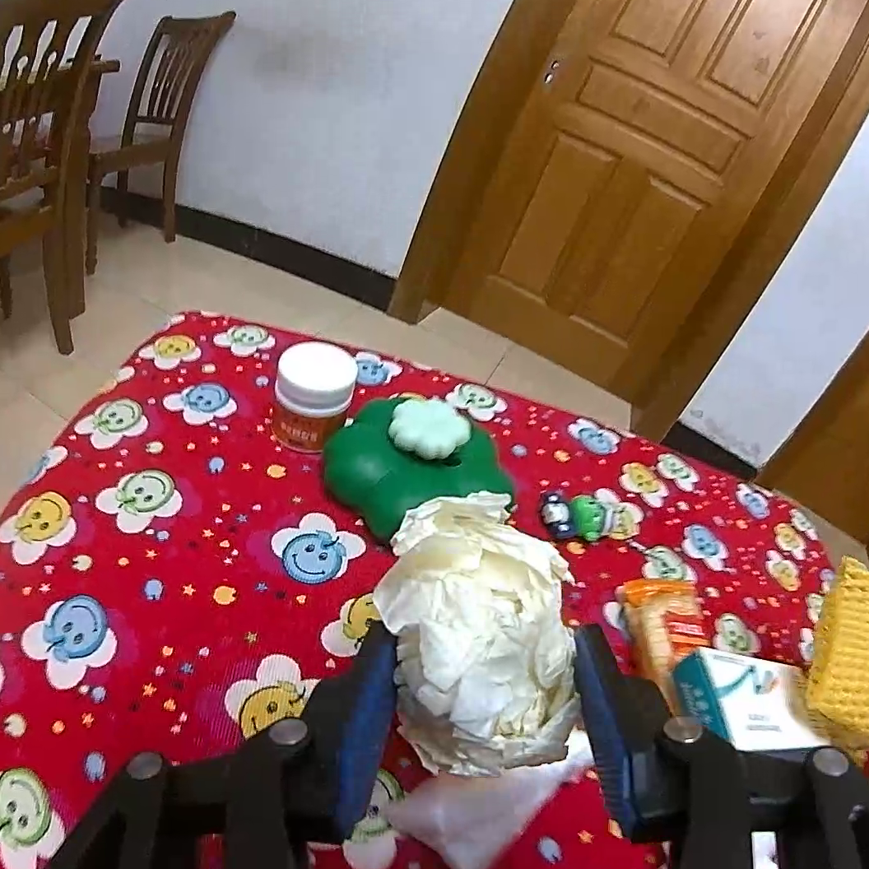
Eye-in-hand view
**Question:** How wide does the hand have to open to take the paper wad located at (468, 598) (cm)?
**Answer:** 3.7 cm.

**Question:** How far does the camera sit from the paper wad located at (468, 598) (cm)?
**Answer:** 10.9 cm.

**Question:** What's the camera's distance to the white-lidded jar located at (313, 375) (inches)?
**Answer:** 8.8 in.

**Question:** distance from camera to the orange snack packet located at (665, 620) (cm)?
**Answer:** 22.8 cm.

